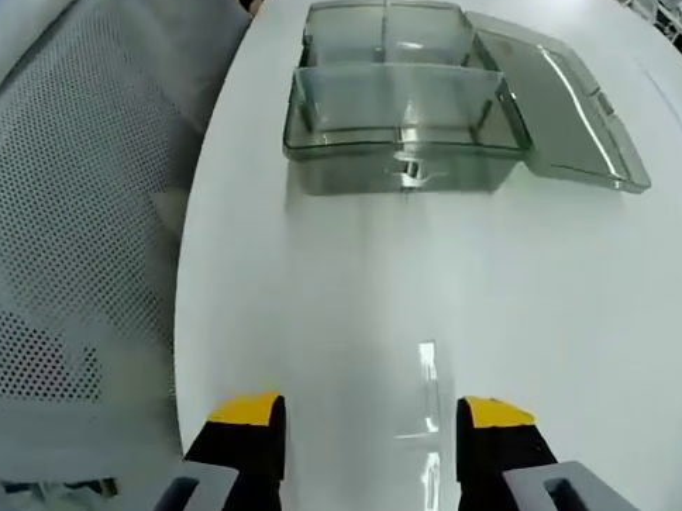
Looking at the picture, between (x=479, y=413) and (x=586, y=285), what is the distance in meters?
0.119

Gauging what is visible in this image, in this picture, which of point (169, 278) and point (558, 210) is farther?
point (169, 278)

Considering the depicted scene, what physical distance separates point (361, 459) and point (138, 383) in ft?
0.421

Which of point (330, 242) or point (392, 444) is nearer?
point (392, 444)

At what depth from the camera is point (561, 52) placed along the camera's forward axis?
0.534ft

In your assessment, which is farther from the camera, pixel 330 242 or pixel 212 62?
pixel 212 62

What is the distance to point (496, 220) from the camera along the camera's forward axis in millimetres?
150

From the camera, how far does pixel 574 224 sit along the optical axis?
14.4 centimetres

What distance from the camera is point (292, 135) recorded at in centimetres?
12.8

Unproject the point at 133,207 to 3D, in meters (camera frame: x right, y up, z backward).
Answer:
(-0.138, 0.033, -0.161)

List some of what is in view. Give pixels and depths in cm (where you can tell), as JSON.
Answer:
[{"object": "box", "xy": [399, 166], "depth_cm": 13.0}, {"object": "mesh chair", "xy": [48, 204]}]

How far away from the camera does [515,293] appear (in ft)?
0.447

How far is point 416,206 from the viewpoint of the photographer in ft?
0.515

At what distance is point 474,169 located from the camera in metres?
0.129

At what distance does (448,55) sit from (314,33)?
10.2 cm

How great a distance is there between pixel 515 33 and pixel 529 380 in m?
0.265

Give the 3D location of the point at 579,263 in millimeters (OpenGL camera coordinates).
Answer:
(141, -4, -136)

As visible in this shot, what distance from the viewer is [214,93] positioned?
23.2 cm
